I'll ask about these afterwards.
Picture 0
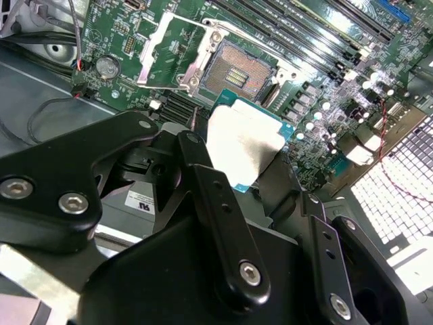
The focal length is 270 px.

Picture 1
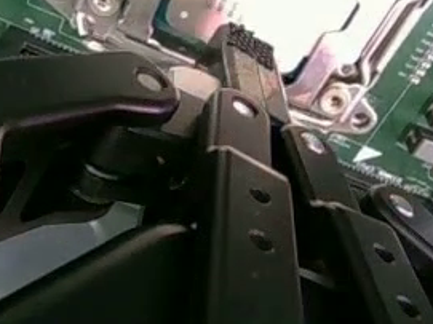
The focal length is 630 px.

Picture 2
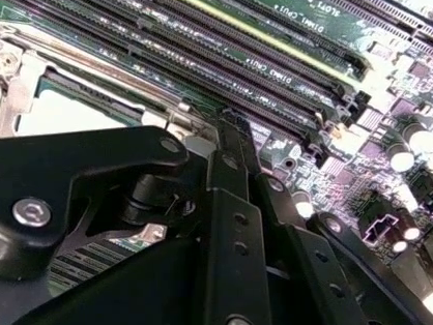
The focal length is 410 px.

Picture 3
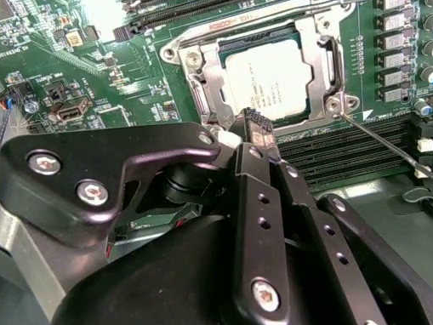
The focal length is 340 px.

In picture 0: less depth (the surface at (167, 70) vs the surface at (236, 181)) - The surface at (236, 181).
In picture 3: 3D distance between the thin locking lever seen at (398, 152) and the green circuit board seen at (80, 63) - 0.195 meters.
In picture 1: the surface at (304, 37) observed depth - 0.166 meters.
